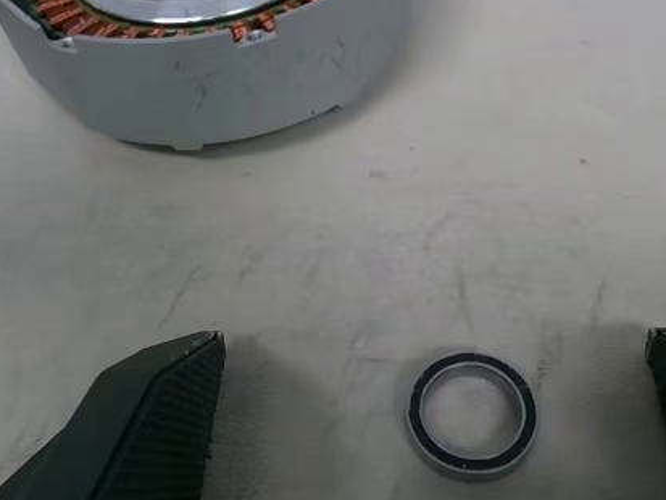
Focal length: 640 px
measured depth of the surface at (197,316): 11.3cm
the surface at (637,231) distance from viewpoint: 11.7cm
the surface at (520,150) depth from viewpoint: 13.2cm
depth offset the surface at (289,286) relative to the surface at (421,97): -2.9cm
